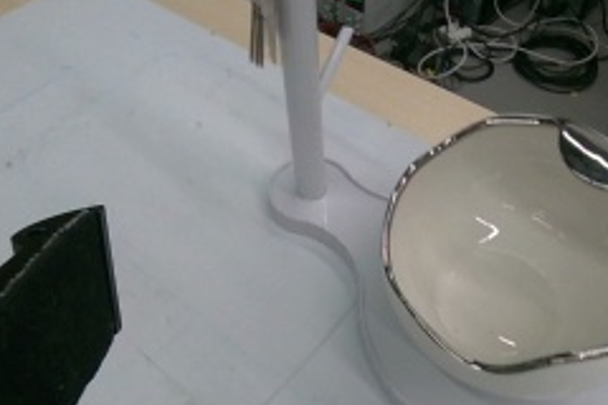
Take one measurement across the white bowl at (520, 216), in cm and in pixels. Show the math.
Physical span: about 13.1 cm
Opposite edges: (502, 393), (530, 116)
Apparent span = sqrt((530 - 502)^2 + (393 - 116)^2) = 278 px
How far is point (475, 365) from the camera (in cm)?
23.2
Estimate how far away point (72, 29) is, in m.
0.52
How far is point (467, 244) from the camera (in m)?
0.32
